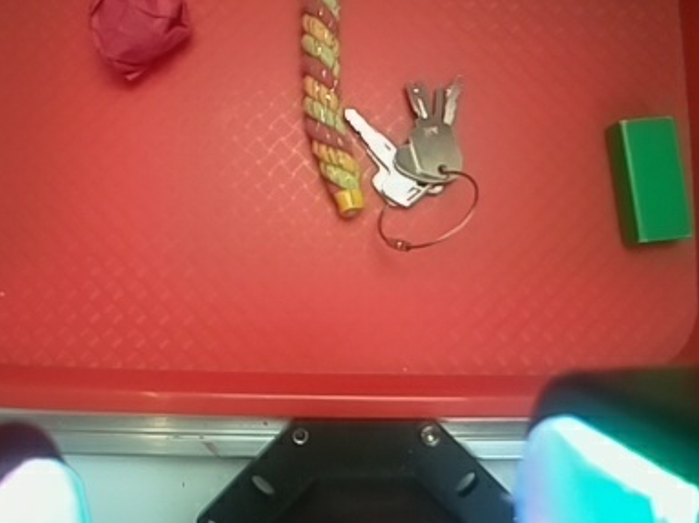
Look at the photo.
(1) I want to know how far the spot at pixel x=229, y=93 is from the camera. In m, please. Reply in plain English.
Solution: It's about 0.293 m away.
(2) For the log: distance between the spot at pixel x=643, y=195 and the spot at pixel x=86, y=163 (m)? Reply in plain English.
Solution: 0.273 m
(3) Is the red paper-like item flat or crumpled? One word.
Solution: Crumpled
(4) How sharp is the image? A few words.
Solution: Slightly soft, blurry near the bottom corners
(5) Report the point-to-point distance between the tray at x=212, y=332 and the spot at pixel x=31, y=0. In m, please. Reply in plain English.
Solution: Estimated: 0.193 m.
(6) Work out how far the tray at x=212, y=332 is from the camera's viewpoint. In m, please. Reply in plain English.
Solution: 0.285 m.
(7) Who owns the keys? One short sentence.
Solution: I can't tell who owns the keys from the photo.
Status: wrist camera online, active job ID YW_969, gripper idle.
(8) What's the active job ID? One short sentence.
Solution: The active job ID is YW_969.
